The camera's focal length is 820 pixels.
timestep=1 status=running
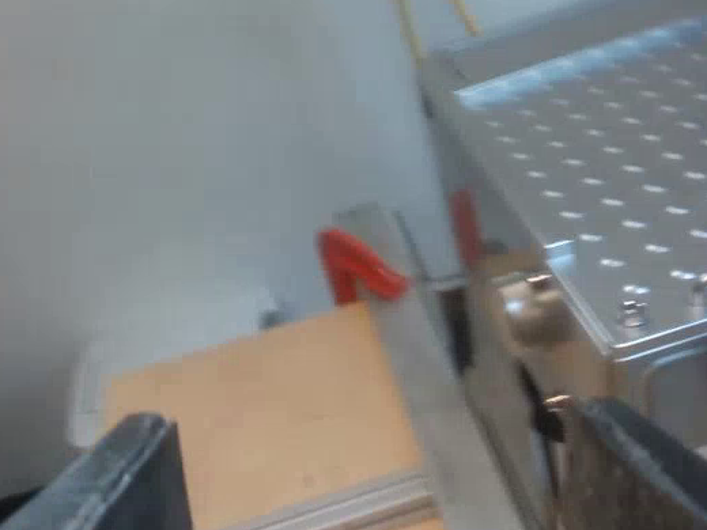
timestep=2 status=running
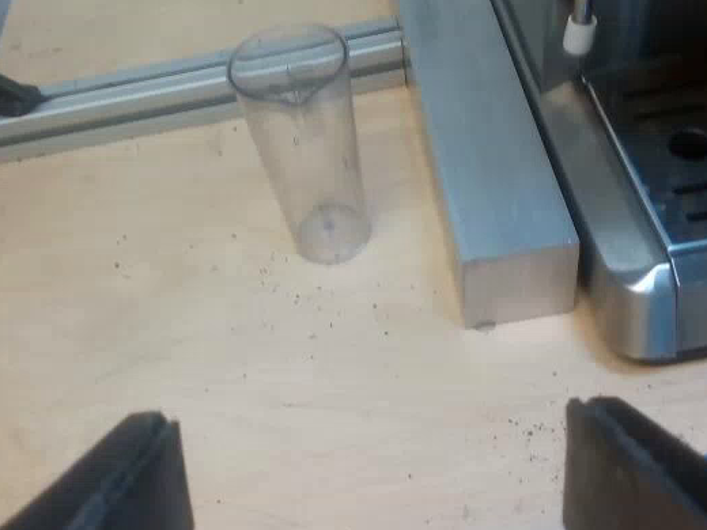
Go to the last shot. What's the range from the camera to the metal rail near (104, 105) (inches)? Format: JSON {"value_in": 19.5}
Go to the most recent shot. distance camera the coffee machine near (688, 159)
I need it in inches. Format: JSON {"value_in": 14.5}
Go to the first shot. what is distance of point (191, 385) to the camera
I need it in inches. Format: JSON {"value_in": 31.2}
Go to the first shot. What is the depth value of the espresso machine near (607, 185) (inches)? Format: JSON {"value_in": 22.1}
